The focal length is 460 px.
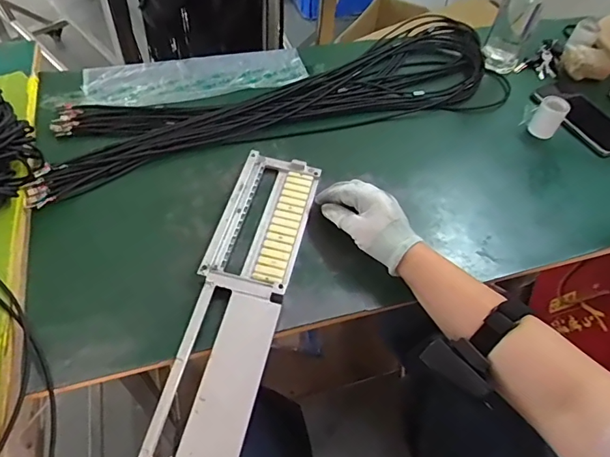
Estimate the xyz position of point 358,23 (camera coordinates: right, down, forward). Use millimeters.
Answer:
(211, -805, 1804)

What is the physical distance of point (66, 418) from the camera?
3.378ft

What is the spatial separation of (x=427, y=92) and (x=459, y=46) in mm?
156

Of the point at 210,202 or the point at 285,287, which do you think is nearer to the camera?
the point at 285,287

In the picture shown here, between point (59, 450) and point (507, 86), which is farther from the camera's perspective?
point (59, 450)

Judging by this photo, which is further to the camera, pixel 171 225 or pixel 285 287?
pixel 171 225

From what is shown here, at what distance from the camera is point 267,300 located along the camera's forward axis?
19.49 inches

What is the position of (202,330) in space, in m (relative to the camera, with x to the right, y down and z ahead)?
(-0.107, 0.107, 0.480)

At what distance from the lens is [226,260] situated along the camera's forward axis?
0.529m

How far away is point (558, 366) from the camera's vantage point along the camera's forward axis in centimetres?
41.3

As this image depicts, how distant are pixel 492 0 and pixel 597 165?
3.431 feet

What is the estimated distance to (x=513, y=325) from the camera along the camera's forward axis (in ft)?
1.452

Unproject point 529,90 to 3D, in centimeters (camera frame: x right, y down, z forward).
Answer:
(38.0, -23.4, 77.8)

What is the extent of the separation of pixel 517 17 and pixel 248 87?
1.505ft

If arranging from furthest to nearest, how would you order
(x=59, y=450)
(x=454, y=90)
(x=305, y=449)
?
1. (x=59, y=450)
2. (x=454, y=90)
3. (x=305, y=449)

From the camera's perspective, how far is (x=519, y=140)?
726mm

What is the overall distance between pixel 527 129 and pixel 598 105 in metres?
0.156

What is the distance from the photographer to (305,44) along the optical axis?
130.6 cm

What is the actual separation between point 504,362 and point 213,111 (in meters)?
0.497

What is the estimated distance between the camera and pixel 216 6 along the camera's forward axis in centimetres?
86.6

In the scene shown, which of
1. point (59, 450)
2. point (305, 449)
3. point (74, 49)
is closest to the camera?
point (305, 449)

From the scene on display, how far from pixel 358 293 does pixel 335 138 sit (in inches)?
10.92

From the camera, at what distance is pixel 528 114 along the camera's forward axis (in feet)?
2.346
